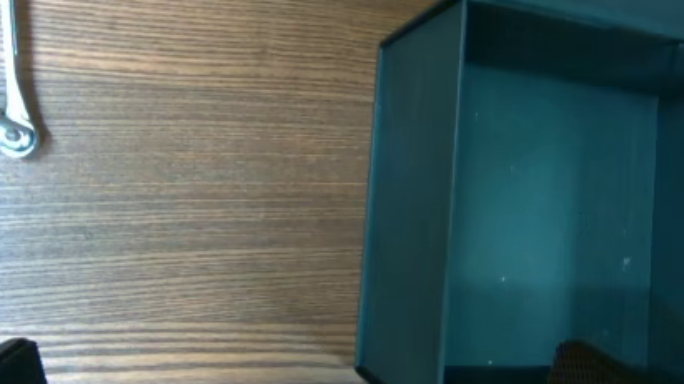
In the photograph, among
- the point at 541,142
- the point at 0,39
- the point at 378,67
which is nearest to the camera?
the point at 0,39

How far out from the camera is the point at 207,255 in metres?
0.270

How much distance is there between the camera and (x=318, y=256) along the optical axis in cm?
28.9

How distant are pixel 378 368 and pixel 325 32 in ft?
0.578

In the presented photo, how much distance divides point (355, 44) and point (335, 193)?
8.3cm

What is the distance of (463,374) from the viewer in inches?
11.88

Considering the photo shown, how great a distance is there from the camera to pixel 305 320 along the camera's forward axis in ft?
0.941

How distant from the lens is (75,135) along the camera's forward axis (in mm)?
249

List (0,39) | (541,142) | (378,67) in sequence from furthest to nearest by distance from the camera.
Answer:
(541,142) > (378,67) > (0,39)

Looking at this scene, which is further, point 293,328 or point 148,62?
point 293,328

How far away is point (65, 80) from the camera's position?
248 mm

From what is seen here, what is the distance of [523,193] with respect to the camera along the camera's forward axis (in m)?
0.330

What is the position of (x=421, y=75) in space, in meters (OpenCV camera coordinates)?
(0.037, -0.055, 0.255)

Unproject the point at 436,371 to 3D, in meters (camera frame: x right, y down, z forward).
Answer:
(0.037, 0.071, 0.220)

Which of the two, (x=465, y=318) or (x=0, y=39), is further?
(x=465, y=318)

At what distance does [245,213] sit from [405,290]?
0.292 feet

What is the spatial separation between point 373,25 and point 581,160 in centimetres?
15.5

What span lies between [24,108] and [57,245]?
6.5 cm

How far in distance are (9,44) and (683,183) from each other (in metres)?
0.379

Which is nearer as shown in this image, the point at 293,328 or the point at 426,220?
the point at 426,220

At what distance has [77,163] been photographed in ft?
0.818

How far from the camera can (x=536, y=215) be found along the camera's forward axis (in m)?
0.332

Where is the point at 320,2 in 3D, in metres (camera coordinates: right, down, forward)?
(-0.012, -0.103, 0.290)
